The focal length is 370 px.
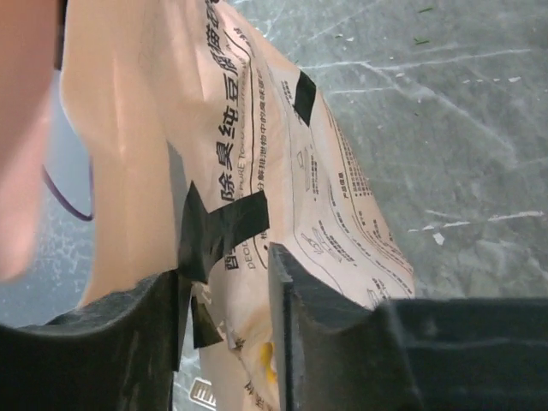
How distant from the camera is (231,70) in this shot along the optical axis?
0.521 feet

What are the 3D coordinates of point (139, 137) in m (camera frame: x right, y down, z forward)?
(-0.041, -0.021, 0.110)

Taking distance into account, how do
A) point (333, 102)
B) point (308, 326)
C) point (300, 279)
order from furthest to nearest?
point (333, 102), point (300, 279), point (308, 326)

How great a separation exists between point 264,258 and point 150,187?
0.213 feet

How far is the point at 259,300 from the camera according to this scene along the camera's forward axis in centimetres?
15.0

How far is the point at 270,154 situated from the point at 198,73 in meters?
0.053

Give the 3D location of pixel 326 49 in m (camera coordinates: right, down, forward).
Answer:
(0.052, -0.155, 0.372)

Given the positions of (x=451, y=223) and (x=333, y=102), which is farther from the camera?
(x=333, y=102)

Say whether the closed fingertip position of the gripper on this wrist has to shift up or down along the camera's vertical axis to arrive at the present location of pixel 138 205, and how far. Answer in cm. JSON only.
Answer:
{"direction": "up", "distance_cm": 1.8}

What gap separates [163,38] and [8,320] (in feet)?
1.931

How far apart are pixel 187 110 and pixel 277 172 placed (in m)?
0.060

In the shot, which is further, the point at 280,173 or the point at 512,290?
the point at 512,290

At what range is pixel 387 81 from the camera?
13.07 inches

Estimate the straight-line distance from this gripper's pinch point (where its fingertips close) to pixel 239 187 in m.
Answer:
0.028

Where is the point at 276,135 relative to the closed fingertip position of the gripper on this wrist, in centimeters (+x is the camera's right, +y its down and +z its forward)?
(1.8, -5.2, 3.4)

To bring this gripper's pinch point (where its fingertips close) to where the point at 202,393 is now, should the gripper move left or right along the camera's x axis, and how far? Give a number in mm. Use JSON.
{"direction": "left", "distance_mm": 50}

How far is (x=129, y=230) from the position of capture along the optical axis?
10.3cm

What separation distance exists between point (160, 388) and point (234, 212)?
7.6cm

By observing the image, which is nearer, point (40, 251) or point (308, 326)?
point (308, 326)

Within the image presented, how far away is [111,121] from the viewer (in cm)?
10.4

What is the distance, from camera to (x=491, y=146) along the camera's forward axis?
28.0cm

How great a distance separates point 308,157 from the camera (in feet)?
0.715

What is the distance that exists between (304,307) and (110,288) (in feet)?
0.177

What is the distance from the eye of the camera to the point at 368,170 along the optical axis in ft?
1.048

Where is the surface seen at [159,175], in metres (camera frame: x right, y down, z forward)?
(-0.037, -0.010, 0.116)

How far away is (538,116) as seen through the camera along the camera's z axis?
271 mm

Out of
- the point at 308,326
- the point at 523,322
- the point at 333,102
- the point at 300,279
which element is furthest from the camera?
the point at 333,102
